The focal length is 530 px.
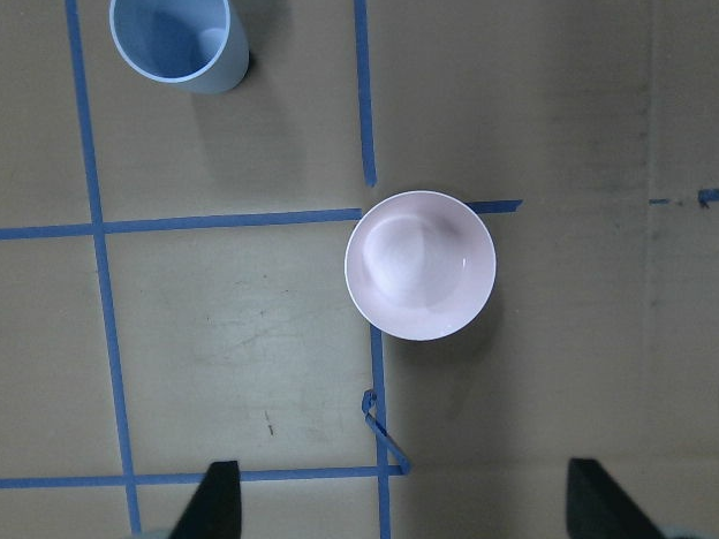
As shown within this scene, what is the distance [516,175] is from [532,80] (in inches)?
3.09

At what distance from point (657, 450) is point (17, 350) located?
595 millimetres

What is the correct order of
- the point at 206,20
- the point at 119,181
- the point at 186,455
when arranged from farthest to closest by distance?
the point at 186,455 → the point at 119,181 → the point at 206,20

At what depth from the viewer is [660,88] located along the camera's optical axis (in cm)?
43.6

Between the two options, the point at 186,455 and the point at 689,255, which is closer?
the point at 689,255

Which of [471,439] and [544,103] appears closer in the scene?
[544,103]

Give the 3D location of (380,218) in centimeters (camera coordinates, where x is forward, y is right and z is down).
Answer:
(44.4, 1.8, -4.3)

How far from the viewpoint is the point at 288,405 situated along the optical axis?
0.49m

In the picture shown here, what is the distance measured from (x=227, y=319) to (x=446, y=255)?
7.98 inches

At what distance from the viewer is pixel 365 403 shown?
488 mm

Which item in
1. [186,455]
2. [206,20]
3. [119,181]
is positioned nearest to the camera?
[206,20]

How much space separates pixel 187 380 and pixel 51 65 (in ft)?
0.97

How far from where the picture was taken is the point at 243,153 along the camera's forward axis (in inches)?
17.98

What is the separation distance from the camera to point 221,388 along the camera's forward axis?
0.49 m

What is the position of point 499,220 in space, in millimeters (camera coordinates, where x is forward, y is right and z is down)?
(458, 121, -42)

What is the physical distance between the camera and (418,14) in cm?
43.4

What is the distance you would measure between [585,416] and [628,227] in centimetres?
17.4

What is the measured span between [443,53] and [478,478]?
0.38 m

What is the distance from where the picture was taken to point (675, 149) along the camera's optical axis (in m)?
0.44

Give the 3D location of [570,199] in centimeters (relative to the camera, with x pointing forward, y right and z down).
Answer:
(45.3, 18.1, -6.0)

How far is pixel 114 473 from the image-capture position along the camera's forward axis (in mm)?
508

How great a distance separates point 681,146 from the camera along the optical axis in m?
0.44

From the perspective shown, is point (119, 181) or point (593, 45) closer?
point (593, 45)
